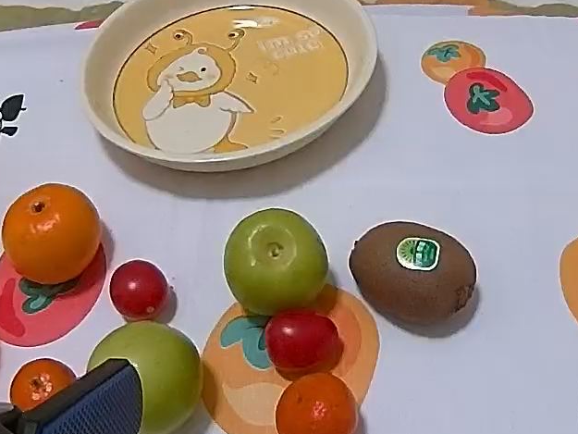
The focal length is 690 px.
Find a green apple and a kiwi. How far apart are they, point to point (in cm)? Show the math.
Green apple: at (272, 254), depth ≈ 33.2 cm
Kiwi: at (411, 270), depth ≈ 33.2 cm
Difference across the image ≈ 6.7 cm
Depth difference = 33.2 - 33.2 = 0.0 cm
Straight-line distance = sqrt(difference across the image^2 + depth difference^2) = sqrt(6.7^2 + 0.0^2) = 6.7 cm
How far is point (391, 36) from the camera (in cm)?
49.8
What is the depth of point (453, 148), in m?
0.429
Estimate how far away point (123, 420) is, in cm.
12.1
